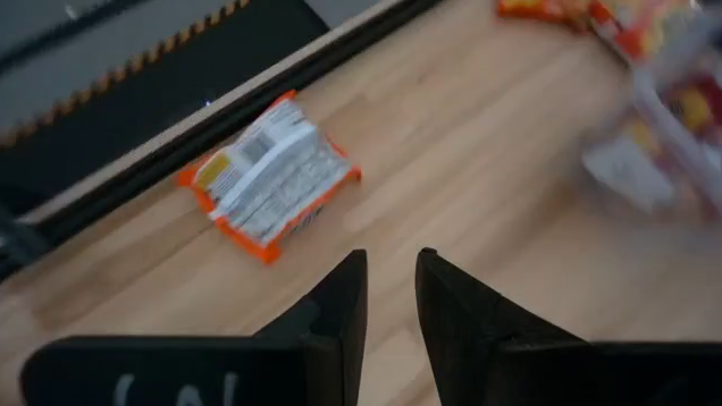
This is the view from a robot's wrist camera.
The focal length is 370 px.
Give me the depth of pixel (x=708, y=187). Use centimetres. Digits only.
26.6

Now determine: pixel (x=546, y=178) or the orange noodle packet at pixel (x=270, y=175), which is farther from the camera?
pixel (x=546, y=178)

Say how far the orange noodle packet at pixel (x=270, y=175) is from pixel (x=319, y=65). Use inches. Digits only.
5.3

